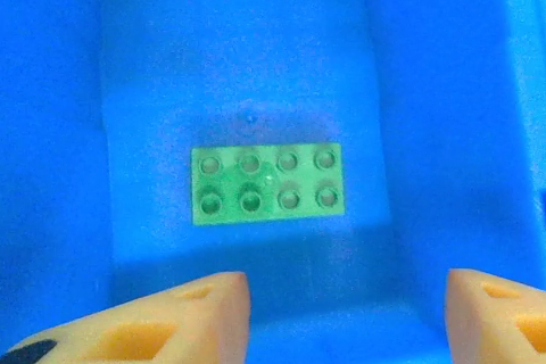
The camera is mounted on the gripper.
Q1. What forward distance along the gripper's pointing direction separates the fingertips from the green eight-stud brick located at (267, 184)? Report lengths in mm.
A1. The green eight-stud brick located at (267, 184) is 89 millimetres ahead.

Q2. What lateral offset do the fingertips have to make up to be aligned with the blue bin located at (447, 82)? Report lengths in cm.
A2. Probably 3.5 centimetres to the right.

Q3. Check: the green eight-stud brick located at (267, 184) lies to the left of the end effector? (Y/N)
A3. Y

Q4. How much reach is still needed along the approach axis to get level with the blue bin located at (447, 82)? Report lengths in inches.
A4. 3.1 inches.

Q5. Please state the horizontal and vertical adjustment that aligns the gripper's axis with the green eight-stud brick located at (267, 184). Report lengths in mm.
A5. In gripper coordinates, pointing the fingers straight at the green eight-stud brick located at (267, 184) calls for a shift of 32 millimetres to the left and 30 millimetres down.

